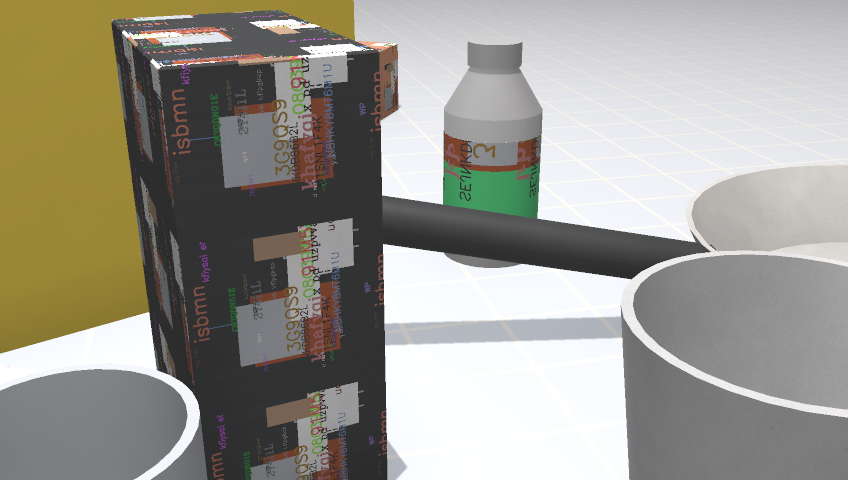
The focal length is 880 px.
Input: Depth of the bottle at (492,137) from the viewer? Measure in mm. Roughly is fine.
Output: 473 mm
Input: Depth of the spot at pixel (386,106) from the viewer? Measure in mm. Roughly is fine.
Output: 826 mm
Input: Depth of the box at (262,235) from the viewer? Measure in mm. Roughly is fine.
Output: 263 mm
